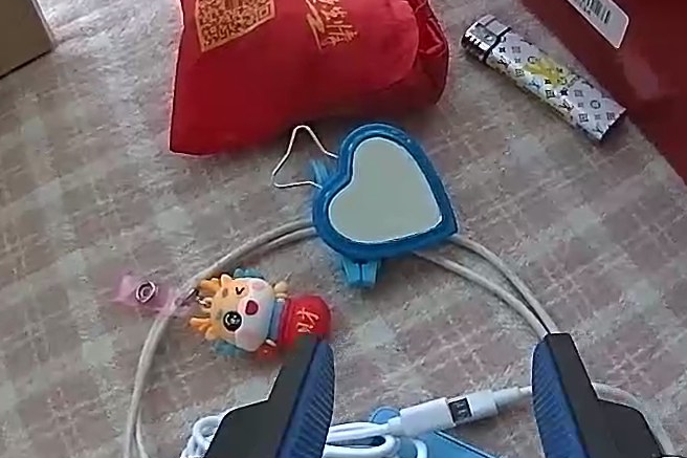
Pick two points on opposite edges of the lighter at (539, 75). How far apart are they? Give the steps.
Actual size ~ 8.2 cm
Edge pixels: (468, 27), (614, 126)
Apparent size = sqrt((614 - 468)**2 + (126 - 27)**2) = 176 px
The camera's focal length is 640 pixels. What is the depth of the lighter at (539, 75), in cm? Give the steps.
Depth = focal length * actual size / apparent size = 640 * 8.2 / 176 = 29.8 cm
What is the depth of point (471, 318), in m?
0.235
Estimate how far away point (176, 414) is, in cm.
20.8
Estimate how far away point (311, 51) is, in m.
0.244
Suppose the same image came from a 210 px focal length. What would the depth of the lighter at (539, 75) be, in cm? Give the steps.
Depth = focal length * actual size / apparent size = 210 * 8.2 / 176 = 9.8 cm
